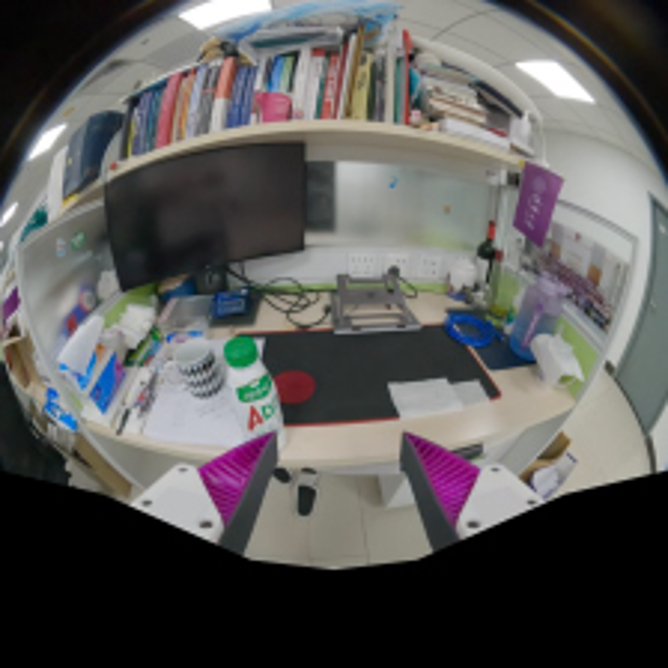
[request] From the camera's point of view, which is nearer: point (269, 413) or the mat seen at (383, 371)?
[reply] point (269, 413)
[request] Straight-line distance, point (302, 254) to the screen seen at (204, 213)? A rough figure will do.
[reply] 34 cm
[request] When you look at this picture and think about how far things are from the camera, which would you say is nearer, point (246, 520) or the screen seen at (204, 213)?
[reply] point (246, 520)
